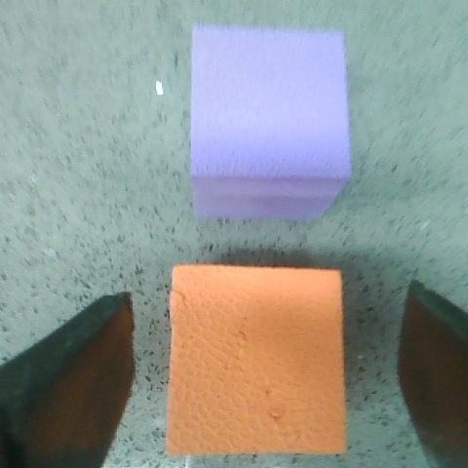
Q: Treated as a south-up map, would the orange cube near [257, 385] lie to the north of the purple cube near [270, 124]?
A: Yes
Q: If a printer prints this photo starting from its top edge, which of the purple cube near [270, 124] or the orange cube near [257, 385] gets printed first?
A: The purple cube
